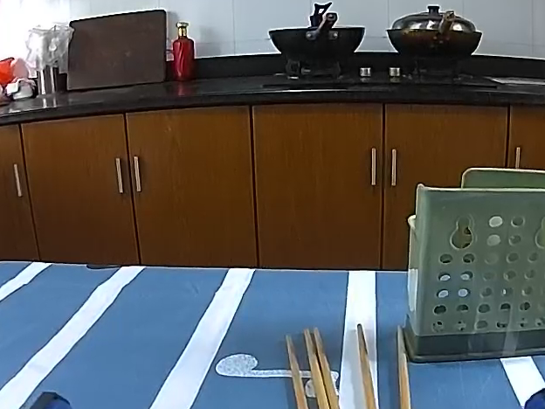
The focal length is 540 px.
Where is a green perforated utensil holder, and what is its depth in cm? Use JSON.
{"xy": [490, 240], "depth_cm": 37.6}
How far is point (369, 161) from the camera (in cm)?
151.6
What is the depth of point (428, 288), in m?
0.39
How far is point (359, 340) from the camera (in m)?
0.45
